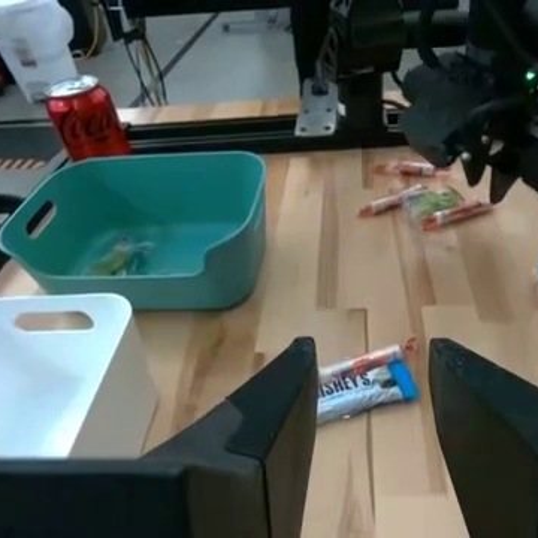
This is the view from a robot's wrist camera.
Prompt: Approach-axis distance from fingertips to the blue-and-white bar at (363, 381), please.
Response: 0.189 m

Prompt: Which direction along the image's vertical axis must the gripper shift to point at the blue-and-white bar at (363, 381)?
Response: down

